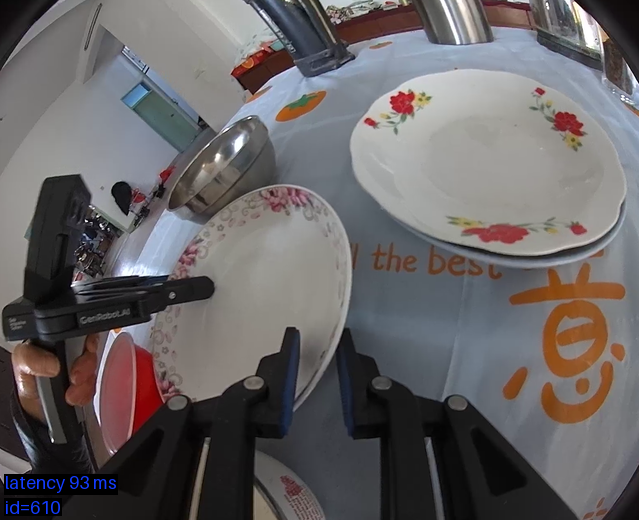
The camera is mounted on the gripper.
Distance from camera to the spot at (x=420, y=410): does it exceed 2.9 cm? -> yes
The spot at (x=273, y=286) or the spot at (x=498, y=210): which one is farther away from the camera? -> the spot at (x=273, y=286)
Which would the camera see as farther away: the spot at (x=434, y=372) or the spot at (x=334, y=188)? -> the spot at (x=334, y=188)
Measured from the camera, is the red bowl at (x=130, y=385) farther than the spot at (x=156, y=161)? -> no
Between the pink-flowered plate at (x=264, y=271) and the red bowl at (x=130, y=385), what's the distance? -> 13.2 cm
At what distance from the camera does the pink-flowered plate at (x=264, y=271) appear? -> 17.2 cm
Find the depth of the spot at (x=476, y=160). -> 13.1 cm
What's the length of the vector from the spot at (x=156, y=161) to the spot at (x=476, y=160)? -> 605.0 cm
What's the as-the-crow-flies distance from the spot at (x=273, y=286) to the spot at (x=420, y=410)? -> 11.9 cm
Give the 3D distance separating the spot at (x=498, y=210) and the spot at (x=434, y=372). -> 9.2 cm
